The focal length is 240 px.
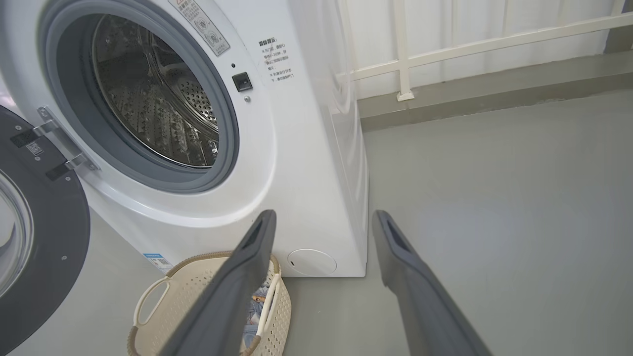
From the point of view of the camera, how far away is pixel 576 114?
2.515 ft

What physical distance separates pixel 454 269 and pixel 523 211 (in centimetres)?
23.5

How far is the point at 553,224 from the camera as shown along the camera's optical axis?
51.6 cm

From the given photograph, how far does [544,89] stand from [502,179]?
474mm

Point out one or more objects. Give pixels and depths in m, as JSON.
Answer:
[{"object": "basket", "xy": [197, 259], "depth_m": 0.561}, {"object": "white railing", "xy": [445, 53], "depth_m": 0.904}, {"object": "open door", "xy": [49, 233], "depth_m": 0.407}]

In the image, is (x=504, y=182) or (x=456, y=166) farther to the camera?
(x=456, y=166)

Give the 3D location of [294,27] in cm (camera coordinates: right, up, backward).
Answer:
(-2.4, 16.2, -25.8)

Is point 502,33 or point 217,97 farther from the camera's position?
point 502,33

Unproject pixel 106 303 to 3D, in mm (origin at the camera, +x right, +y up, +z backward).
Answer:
(-656, -391, -717)

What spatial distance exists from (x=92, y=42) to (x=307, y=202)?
0.47 metres

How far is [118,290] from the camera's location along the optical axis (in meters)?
0.74

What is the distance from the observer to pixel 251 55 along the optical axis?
282 millimetres

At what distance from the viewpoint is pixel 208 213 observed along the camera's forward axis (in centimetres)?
50.5

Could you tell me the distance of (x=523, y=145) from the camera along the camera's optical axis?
724 millimetres

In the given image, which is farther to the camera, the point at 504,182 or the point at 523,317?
the point at 504,182

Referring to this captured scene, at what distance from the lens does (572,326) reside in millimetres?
373

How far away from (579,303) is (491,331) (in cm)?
16.3

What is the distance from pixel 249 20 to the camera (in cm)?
25.9
